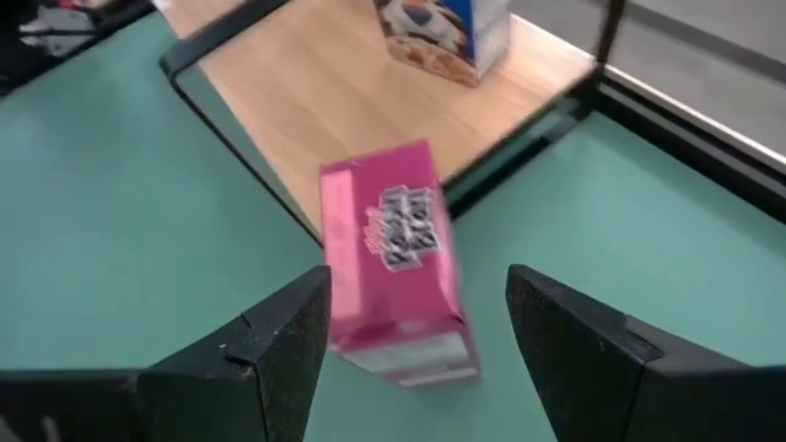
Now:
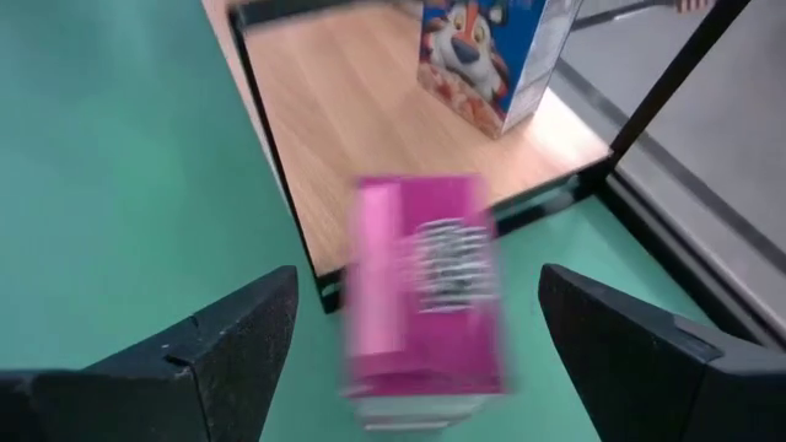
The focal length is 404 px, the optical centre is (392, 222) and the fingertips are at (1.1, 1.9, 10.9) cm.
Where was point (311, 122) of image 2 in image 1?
[301, 123]
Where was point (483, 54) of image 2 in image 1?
[433, 11]
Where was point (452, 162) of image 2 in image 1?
[438, 121]
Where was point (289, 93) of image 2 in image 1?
[277, 103]
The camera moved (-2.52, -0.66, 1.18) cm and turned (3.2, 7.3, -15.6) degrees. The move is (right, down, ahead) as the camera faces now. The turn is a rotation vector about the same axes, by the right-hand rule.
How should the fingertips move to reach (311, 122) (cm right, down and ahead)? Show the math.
In image 1: (301, 123)
Lens distortion: small
Corrected for the turn = (301, 123) rotated by (-3.2, -7.3, 15.6) degrees = (275, 115)
Shift in x = 275 - 311 = -36 px
Pixels from centre = 275 - 392 = -117 px
Depth = (focal length · move right - pixels from centre · move ahead) / shift = (404 · (-2.52) - (-117) · 1.18) / (-36) = (-1018.08 - (-138.06)) / (-36) = -880.02 / (-36) = 24.4 cm
Right of the camera = (x - centre x) · depth / focal length = (311 - 392) · 24.4 / 404 = -4.9 cm
Down from the camera = (y - centre y) · depth / focal length = (122 - 222) · 24.4 / 404 = -6.0 cm
Offset = (right, down, depth) - fingertips = (-4.9, -6.0, 24.4) - (1.1, 1.9, 10.9) = (-6.0, -7.9, 13.5) cm
Would the fingertips close on that exact spot? no
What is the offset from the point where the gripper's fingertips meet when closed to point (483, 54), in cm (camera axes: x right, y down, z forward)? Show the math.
In image 1: (433, 11)
Lens distortion: small
Corrected for the turn = (433, 11) rotated by (-3.2, -7.3, 15.6) degrees = (432, 52)
Shift in x = 432 - 483 = -51 px
Pixels from centre = 432 - 392 = 40 px
Depth = (focal length · move right - pixels from centre · move ahead) / shift = (404 · (-2.52) - 40 · 1.18) / (-51) = (-1018.08 - 47.2) / (-51) = -1065.28 / (-51) = 20.9 cm
Right of the camera = (x - centre x) · depth / focal length = (483 - 392) · 20.9 / 404 = 4.7 cm
Down from the camera = (y - centre y) · depth / focal length = (54 - 222) · 20.9 / 404 = -8.7 cm
Offset = (right, down, depth) - fingertips = (4.7, -8.7, 20.9) - (1.1, 1.9, 10.9) = (3.6, -10.6, 10.0) cm
Would the fingertips close on that exact spot? no
